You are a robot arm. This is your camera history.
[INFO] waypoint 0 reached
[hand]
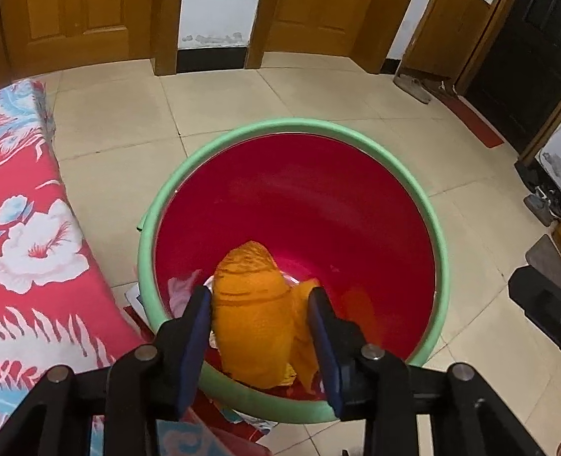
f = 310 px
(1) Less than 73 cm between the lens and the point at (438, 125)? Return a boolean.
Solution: False
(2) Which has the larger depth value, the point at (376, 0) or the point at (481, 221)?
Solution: The point at (376, 0).
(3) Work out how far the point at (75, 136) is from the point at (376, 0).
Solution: 183.9 cm.
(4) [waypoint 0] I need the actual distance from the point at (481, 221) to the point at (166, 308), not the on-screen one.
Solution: 142.1 cm.
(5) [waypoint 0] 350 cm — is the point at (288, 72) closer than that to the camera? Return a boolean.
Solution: True
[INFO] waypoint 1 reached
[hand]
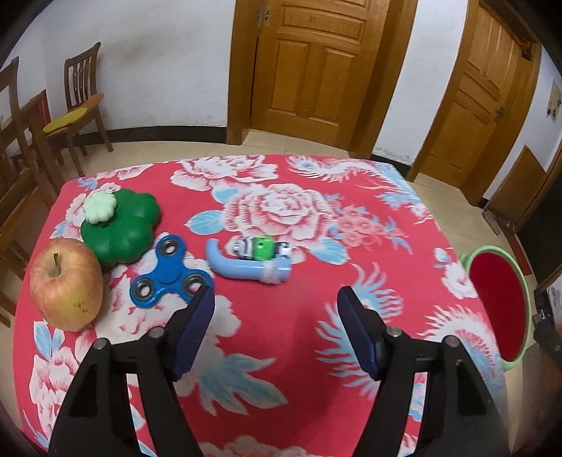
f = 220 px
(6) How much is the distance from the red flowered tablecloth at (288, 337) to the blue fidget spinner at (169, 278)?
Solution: 10.2 cm.
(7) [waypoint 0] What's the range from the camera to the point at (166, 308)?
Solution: 17.6 cm.
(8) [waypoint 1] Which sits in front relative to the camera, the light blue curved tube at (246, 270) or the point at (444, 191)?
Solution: The light blue curved tube at (246, 270).
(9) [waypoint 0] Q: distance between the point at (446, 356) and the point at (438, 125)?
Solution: 138.2 cm.
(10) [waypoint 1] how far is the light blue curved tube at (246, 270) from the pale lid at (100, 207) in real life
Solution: 15.1 cm.
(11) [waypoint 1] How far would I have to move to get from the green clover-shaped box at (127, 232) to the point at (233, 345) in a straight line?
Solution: 13.0 cm.
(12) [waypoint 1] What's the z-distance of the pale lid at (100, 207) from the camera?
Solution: 15.0 cm.
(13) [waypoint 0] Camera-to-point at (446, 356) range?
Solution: 77.2 cm.
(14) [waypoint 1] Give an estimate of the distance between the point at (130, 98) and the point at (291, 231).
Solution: 167.5 cm.
